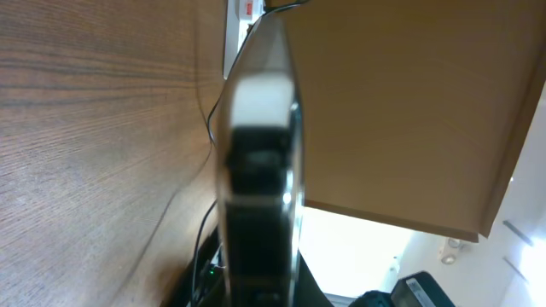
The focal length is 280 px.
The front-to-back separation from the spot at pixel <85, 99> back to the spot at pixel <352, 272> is two hundred forty-two centimetres.
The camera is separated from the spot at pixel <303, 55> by eighty-three centimetres.
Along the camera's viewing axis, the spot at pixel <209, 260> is fifty-two centimetres out.
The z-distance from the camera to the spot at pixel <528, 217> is two hundred sixteen centimetres.
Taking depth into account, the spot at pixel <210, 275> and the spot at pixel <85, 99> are thirty-eight centimetres apart.
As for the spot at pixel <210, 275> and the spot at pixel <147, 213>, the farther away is the spot at pixel <210, 275>.
